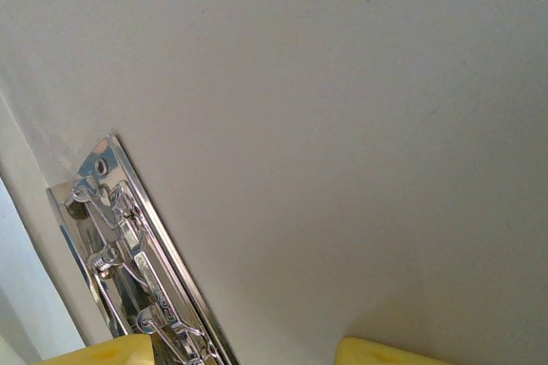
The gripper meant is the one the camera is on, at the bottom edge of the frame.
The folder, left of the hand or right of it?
Easy: right.
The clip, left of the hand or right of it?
Easy: left.
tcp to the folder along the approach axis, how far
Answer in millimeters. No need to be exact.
11 millimetres along the approach axis.
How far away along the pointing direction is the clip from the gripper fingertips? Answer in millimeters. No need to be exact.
The clip: 31 millimetres.
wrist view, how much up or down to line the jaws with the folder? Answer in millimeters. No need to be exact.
Jog 53 millimetres up.
